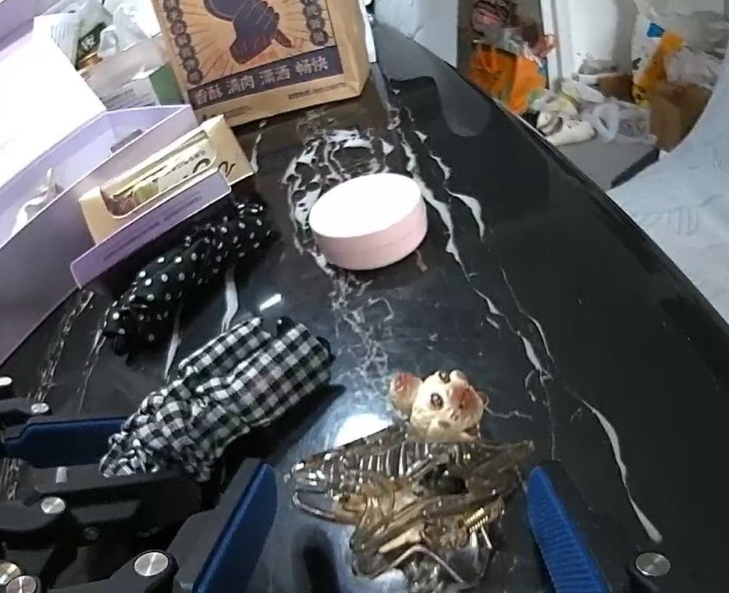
distance from camera to the spot at pixel (350,283) ... 8.0 inches
distance from camera to the spot at pixel (537,95) ... 71.2 inches
distance from camera to the spot at pixel (186,174) ... 9.9 inches
distance from camera to the spot at pixel (461,551) ... 4.4 inches
distance from camera to the spot at pixel (634,186) ... 24.6 inches
distance from camera to the spot at pixel (567,194) ... 8.4 inches
